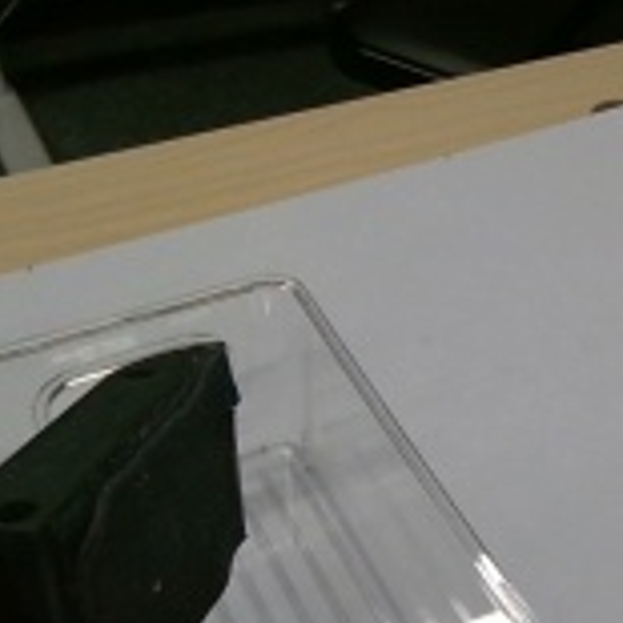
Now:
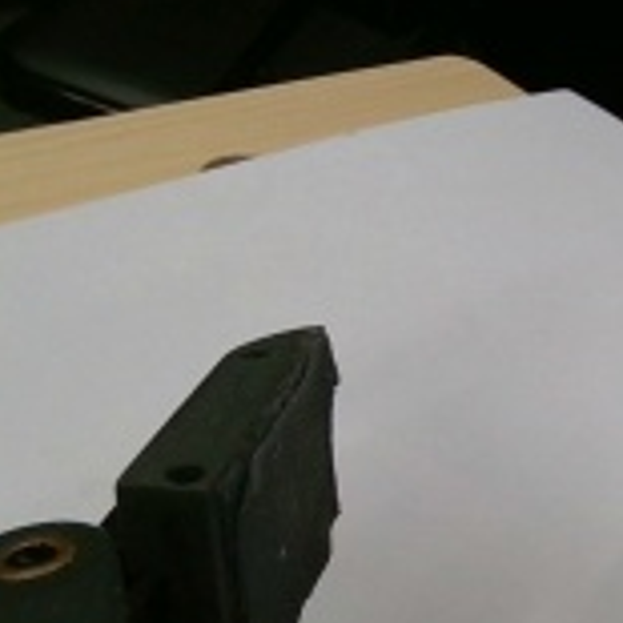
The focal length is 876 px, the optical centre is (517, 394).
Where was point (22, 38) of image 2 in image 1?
[359, 16]
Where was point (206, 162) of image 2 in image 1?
[593, 106]
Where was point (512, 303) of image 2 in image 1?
out of view
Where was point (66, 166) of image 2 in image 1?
[487, 109]
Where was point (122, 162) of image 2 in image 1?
[528, 106]
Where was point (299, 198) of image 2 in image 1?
out of view
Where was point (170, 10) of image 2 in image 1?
out of view
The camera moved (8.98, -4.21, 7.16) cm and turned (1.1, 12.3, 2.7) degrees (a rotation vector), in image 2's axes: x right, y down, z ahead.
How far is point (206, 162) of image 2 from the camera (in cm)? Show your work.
In image 1: (593, 106)
Lens distortion: small
Without the rotation = (593, 106) rotated by (-1.1, -12.3, -2.7) degrees = (391, 124)
Disparity in x = 391 − 206 = 185 px
Pixels from centre = 391 − 517 = -126 px
Depth = (focal length × move right − pixels from centre × move ahead) ÷ disparity = (876 × 8.98 − (-126) × 7.16) ÷ 185 = (7866.48 − (-902.16)) ÷ 185 = 8768.64 ÷ 185 = 47.4 cm
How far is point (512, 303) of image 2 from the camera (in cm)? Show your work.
In image 1: out of view, so can't triangulate
Estimated depth ≈ 41.4 cm
